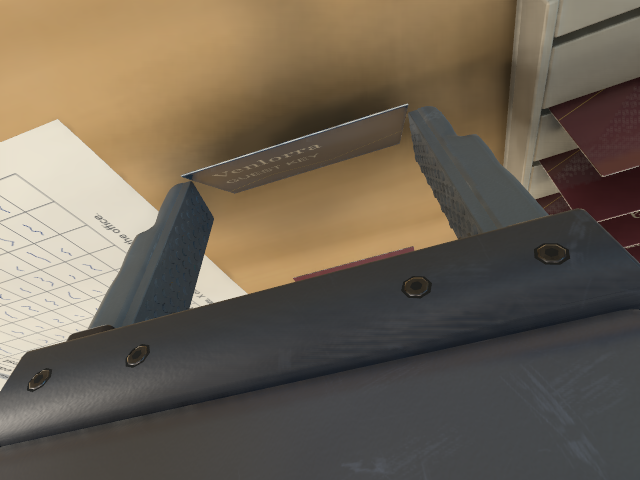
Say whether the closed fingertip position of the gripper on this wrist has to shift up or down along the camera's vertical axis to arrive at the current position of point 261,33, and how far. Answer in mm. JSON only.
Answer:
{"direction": "up", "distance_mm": 45}

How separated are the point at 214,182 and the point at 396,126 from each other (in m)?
0.078

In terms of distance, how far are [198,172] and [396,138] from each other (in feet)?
0.284

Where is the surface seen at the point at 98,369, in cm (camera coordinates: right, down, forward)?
(-4.0, 2.3, 7.0)

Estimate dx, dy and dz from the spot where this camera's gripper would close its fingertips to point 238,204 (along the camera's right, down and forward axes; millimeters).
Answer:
(-36, 9, 52)

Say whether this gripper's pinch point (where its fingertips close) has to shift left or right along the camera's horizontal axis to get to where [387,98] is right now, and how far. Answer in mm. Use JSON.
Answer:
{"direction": "right", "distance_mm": 35}

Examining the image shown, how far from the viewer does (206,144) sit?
17.1 cm

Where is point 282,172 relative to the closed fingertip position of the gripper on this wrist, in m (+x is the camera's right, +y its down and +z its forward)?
(-0.011, -0.003, 0.026)

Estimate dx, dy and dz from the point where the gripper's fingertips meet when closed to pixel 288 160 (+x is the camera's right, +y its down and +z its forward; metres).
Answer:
(-0.006, -0.005, 0.007)

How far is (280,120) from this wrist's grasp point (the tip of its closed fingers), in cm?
2.9

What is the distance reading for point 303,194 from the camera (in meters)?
0.205

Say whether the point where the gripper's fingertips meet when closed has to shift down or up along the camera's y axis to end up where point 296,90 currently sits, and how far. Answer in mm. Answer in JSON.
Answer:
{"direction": "up", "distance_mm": 32}

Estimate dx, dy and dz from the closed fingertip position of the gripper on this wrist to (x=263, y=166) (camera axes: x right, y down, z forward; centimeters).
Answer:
(-1.7, -0.2, 0.6)

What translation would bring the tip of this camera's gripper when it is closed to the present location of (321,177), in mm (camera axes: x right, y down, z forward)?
(7, -4, 44)

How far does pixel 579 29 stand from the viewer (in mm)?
132

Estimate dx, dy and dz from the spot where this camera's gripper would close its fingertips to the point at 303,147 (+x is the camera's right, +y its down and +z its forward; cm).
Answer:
(0.0, -0.7, -0.6)

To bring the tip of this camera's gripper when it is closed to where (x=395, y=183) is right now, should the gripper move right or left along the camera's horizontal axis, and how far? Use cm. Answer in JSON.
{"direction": "right", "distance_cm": 4.7}

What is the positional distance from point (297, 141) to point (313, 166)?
4.6 centimetres

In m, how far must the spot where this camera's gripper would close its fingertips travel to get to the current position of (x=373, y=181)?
0.062

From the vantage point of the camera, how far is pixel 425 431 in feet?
0.147
